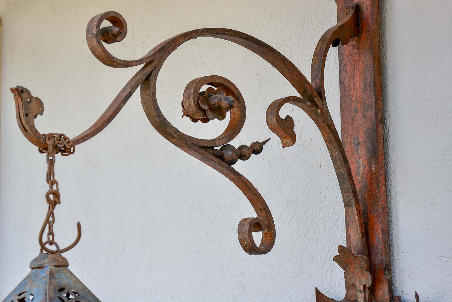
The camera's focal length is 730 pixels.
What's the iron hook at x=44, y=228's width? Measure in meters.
0.074 m
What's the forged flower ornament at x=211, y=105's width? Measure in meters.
0.058 m
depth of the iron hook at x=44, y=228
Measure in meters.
1.367 m
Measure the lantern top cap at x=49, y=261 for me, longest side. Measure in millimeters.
70 mm
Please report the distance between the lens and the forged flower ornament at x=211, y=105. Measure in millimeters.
1285 mm
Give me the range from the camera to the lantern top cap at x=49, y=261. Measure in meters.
1.383 m
